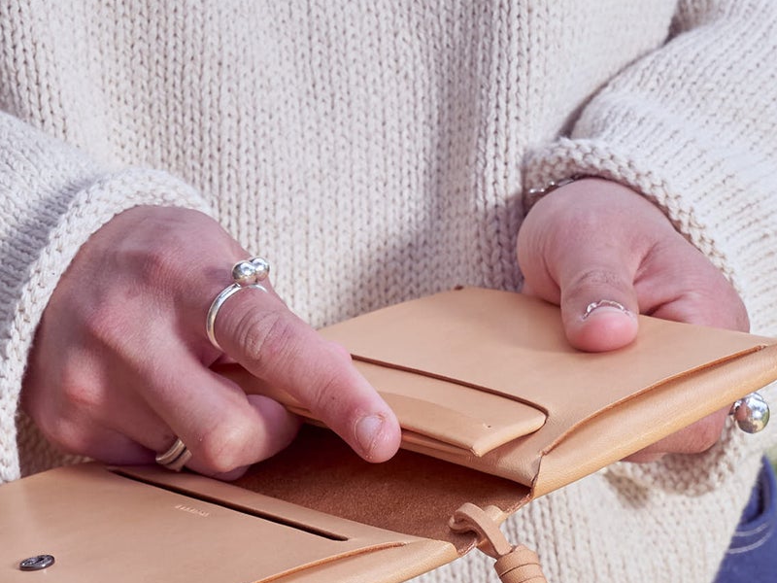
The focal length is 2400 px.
Query: What depth does the camera see the spot at pixel (669, 393) at? Roughly is fine. Write numbers in words.
Result: fifty-four centimetres
Query: Which of these two is further from the camera: the spot at pixel (624, 563), the thin silver ring located at (228, 290)?
Result: the spot at pixel (624, 563)
Query: How far does the tan leather wallet located at (356, 513) lie from the point of view of this shot? Roughly is fine. Write numbers in words.
Result: fifty-four centimetres
